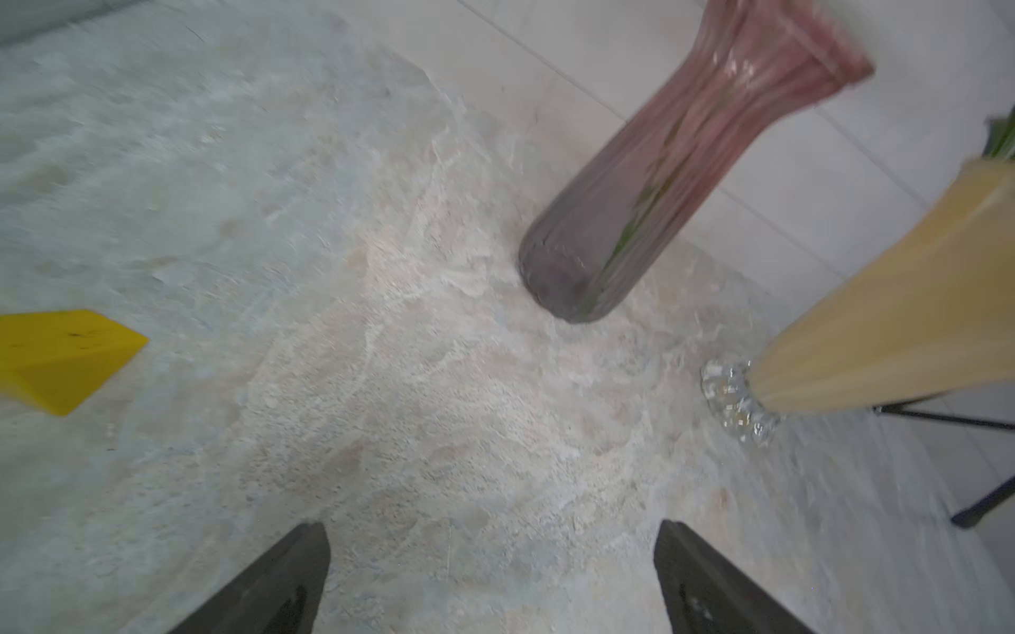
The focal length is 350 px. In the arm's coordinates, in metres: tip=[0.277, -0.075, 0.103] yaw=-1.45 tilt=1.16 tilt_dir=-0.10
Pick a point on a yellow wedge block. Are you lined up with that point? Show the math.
Yellow wedge block: pixel (79, 353)
Spot straight below the gripper: (402, 565)
Offset right in the image ≈ -0.138 m
Offset up in the image ≈ 0.058 m
Image right, in the arm's axes = (cos(yaw), sin(yaw)) = (cos(-1.45), sin(-1.45)) = (0.121, -0.993)
Image up, in the arm's axes = (-sin(yaw), cos(yaw)) = (0.993, 0.121)
Move = offset right × image right + offset up × image up = -0.138 × (0.121, -0.993) + 0.058 × (0.993, 0.121) = (0.041, 0.144) m
New position = tip + move = (0.277, -0.075) + (0.041, 0.144) = (0.318, 0.069) m
Distance to move = √(0.041² + 0.144²) = 0.150 m
Lined up (within 0.02 m)? 0.150 ≥ 0.02, so no
